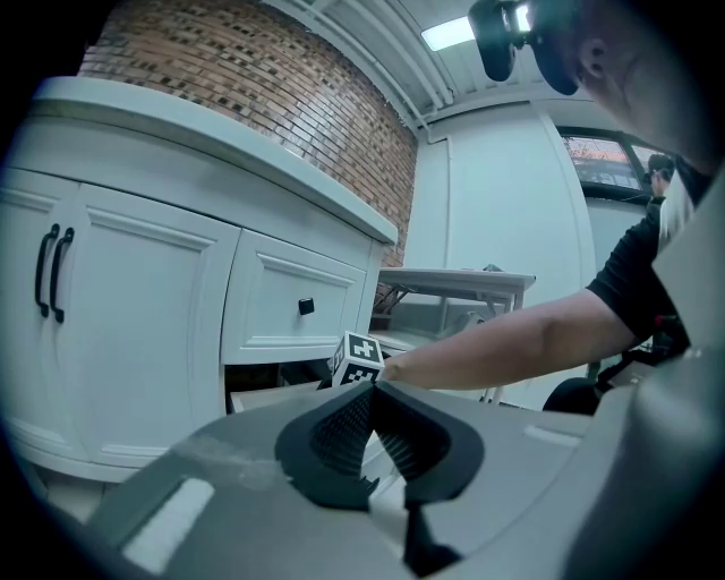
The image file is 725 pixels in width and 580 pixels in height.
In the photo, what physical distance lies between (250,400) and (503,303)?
997 millimetres

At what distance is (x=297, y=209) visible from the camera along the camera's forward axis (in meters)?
0.290

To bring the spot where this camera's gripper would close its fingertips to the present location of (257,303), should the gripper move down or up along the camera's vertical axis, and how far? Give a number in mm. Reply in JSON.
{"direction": "up", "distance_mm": 35}

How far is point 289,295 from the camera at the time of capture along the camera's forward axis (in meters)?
0.304

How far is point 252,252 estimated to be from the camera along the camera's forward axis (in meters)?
0.245

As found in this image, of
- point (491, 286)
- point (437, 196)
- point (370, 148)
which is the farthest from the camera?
point (437, 196)

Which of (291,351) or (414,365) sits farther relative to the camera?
(291,351)

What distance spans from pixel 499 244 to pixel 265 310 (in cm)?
126.4

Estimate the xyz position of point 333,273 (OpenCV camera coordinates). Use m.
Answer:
(-0.067, -0.040, 0.365)

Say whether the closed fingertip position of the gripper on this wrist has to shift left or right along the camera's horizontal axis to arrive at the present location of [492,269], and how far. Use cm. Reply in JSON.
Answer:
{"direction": "right", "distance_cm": 44.4}

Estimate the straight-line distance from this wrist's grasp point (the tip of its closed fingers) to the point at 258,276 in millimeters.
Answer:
251

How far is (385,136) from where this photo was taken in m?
1.064

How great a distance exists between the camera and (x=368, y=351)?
0.852 feet

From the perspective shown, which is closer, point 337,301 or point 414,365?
point 414,365

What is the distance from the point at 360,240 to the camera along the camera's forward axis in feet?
1.345

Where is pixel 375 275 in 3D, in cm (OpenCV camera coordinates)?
(2.9, -4.4, 45.8)

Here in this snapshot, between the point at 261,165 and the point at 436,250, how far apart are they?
1.194m

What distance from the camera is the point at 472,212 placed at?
40.74 inches

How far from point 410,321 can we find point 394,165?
1.209 meters

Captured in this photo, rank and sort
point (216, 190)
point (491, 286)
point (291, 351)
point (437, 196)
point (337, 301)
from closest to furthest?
point (216, 190), point (291, 351), point (337, 301), point (491, 286), point (437, 196)

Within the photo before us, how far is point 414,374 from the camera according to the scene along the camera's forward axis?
0.838ft

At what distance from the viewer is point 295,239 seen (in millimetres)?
300

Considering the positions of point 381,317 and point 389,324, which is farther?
point 389,324

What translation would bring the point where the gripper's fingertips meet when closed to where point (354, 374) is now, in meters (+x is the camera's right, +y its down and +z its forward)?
(-0.024, 0.067, 0.126)

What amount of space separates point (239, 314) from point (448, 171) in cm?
167.3

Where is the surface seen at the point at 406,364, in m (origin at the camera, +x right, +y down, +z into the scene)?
(0.068, 0.119, 0.266)

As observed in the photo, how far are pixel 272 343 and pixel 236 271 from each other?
5.62 inches
